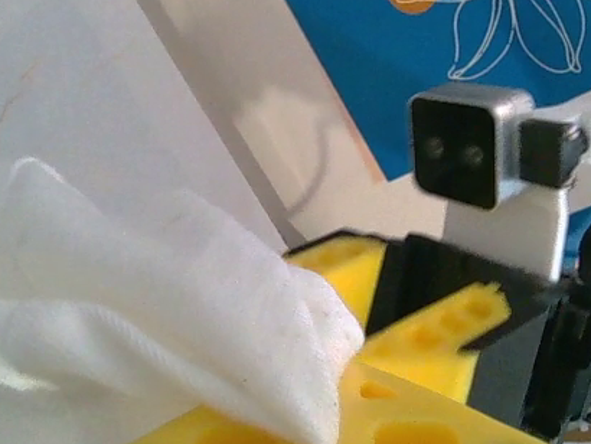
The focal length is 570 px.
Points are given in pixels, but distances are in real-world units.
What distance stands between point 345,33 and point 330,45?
0.021 metres

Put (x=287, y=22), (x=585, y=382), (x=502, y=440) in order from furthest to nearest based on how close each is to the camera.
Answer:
1. (x=287, y=22)
2. (x=585, y=382)
3. (x=502, y=440)

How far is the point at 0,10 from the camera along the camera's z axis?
45.1 cm

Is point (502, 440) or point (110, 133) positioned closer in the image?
point (502, 440)

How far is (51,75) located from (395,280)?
0.375m

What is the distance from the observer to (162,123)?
0.568 meters

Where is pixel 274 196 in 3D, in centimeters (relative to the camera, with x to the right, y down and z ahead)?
(-2.6, -3.3, 73.5)

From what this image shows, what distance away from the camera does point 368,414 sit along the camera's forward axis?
0.075m

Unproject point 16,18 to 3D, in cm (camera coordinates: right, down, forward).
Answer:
(-22.8, -16.7, 46.1)

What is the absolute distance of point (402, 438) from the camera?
2.89 inches

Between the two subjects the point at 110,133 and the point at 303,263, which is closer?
the point at 303,263

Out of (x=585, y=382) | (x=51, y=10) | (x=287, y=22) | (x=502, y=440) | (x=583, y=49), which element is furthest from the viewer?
(x=287, y=22)

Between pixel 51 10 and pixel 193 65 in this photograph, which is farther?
pixel 193 65

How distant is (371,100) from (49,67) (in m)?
0.340

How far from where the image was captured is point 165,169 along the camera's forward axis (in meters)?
0.547

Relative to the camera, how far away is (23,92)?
0.441m

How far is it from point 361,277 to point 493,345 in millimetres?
68

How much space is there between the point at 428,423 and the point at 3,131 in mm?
421

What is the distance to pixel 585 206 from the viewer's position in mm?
607

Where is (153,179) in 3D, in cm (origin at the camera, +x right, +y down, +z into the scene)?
(-13.1, -4.0, 52.8)

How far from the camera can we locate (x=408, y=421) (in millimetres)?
73

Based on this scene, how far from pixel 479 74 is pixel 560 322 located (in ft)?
1.528

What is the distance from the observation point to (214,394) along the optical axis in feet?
0.255
